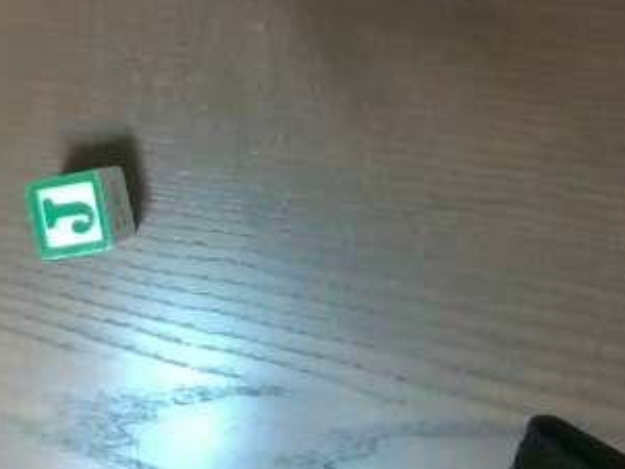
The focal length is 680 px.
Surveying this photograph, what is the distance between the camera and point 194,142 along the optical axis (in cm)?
26.4

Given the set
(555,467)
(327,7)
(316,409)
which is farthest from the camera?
(316,409)

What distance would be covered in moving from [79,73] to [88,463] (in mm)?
168

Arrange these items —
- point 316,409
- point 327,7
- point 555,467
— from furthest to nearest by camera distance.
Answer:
1. point 316,409
2. point 327,7
3. point 555,467

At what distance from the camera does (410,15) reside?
0.26 metres

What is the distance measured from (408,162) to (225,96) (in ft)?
0.24

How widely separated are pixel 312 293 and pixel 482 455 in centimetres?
9.1

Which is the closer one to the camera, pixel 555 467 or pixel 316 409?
pixel 555 467

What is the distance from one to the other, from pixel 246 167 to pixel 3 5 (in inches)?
4.78

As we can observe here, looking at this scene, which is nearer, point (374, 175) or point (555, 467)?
point (555, 467)

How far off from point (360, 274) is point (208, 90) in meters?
0.09

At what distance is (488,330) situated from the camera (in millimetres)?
272

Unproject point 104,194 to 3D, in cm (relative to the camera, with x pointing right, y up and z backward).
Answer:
(-7.6, 1.5, -23.9)

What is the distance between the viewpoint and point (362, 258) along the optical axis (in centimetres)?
26.9

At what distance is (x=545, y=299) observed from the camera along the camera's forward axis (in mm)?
269

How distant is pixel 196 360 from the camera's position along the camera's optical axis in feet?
0.91

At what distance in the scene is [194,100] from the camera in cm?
26.2

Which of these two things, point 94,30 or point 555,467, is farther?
point 94,30

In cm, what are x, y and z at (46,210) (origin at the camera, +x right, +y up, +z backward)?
(-9.7, 0.9, -23.4)

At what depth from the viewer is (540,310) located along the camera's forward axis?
27.0 cm

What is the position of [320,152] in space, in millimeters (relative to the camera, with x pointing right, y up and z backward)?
(2, 32, -264)

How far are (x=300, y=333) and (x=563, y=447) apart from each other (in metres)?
0.19

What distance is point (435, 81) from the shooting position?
0.850 feet
